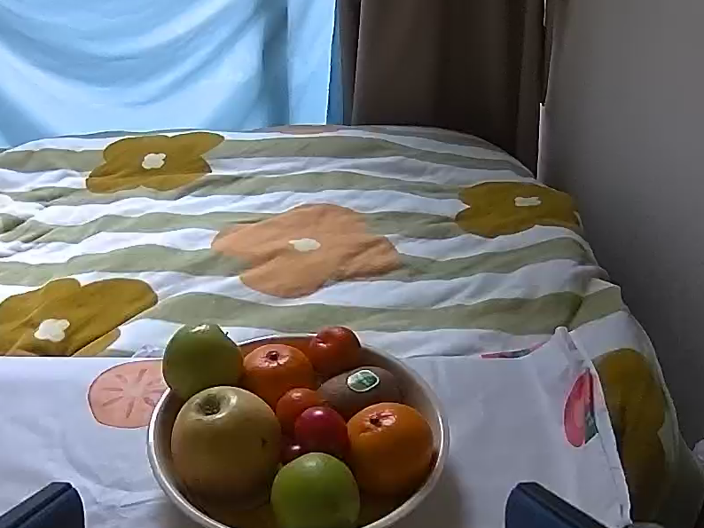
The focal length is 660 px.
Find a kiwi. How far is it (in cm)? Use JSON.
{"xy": [366, 385], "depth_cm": 45.4}
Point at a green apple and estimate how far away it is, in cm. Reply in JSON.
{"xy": [312, 493], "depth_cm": 37.5}
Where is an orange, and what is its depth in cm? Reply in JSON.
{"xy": [391, 437], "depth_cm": 40.1}
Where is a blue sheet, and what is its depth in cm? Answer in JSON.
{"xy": [193, 9], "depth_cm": 155.7}
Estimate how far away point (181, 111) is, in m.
1.71
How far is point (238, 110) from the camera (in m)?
1.72
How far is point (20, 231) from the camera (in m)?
1.16
